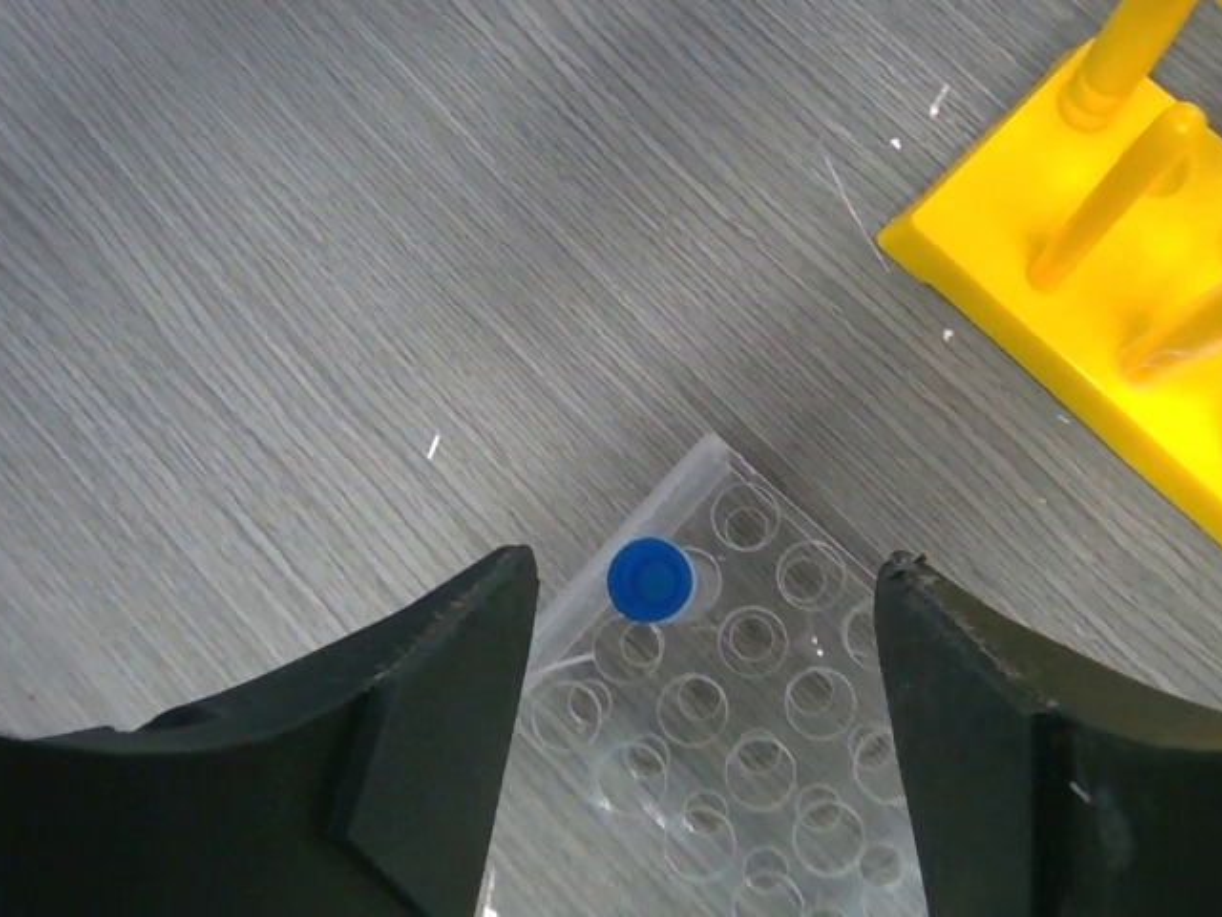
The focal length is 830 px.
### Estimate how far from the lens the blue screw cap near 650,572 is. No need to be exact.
The depth is 12 cm.

